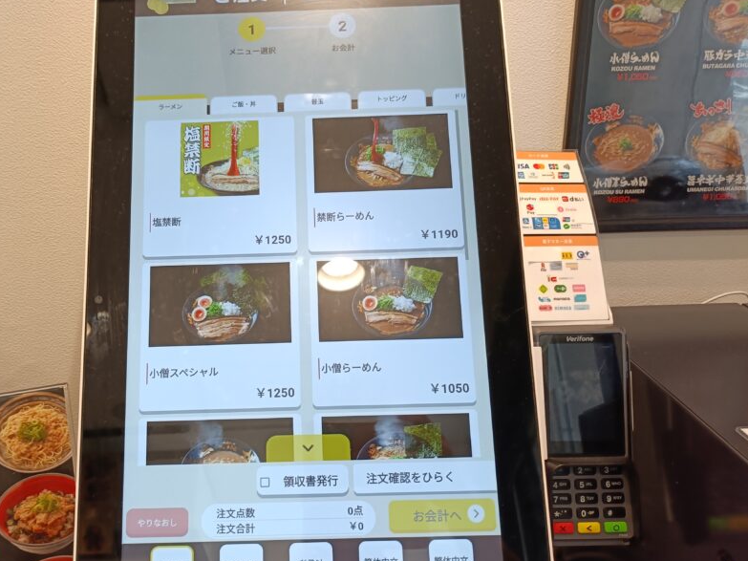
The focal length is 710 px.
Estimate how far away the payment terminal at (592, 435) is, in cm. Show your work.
Edges: (578, 326), (596, 544)
True size ≈ 19.9 cm
Size in pixels = √((596 − 578)² + (544 − 326)²) = 219 px
Distance = focal length × true size / size in pixels = 710 × 19.9 / 219 = 64.5 cm
